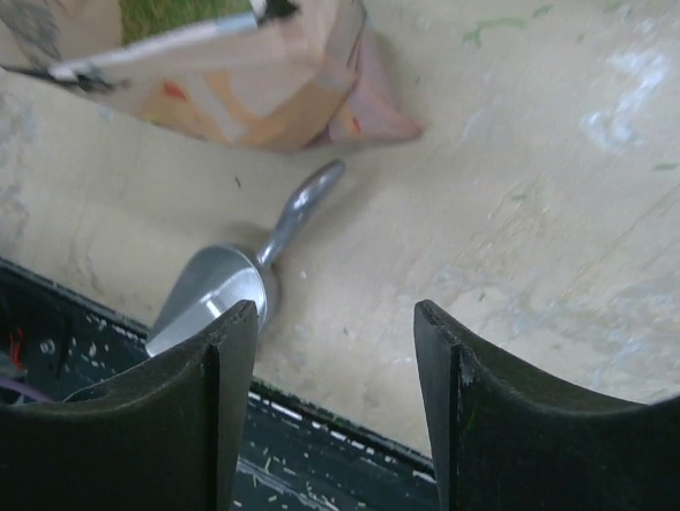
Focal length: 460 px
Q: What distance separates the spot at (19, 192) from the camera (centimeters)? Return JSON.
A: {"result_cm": 47.7}
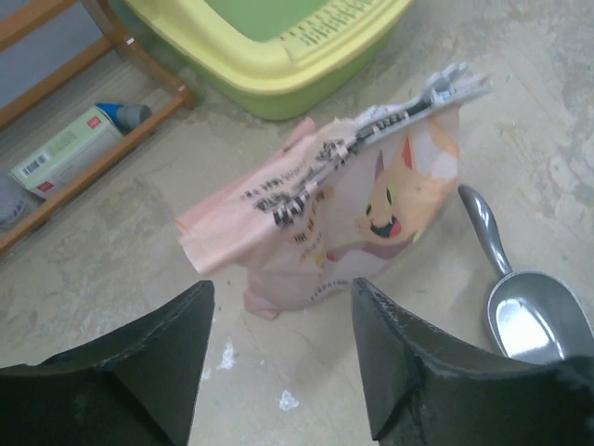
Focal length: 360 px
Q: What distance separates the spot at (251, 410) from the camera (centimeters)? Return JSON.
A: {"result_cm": 33.1}
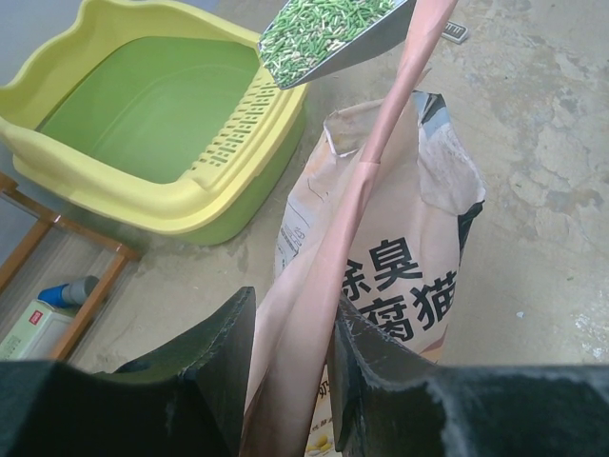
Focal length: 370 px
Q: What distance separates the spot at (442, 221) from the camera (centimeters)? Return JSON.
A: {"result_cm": 17.5}
